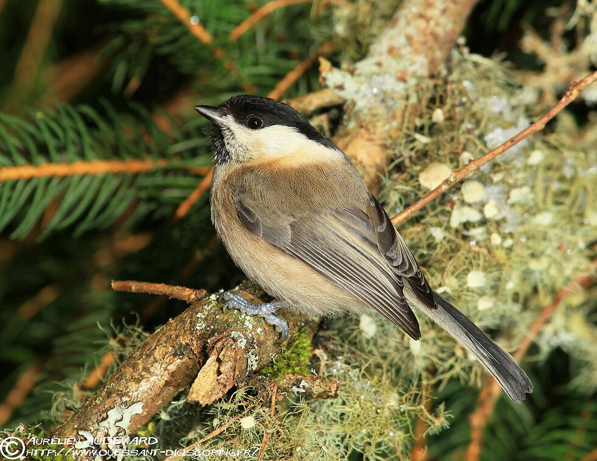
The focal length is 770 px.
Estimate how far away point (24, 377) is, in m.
0.24
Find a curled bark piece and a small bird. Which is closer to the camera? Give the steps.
Curled bark piece: pixel (219, 373), depth ≈ 18.1 cm
Small bird: pixel (320, 231), depth ≈ 21.4 cm
Compare the depths: 18.1 < 21.4
Closer to the camera: curled bark piece
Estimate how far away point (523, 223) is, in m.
0.23
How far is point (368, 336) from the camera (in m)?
0.22
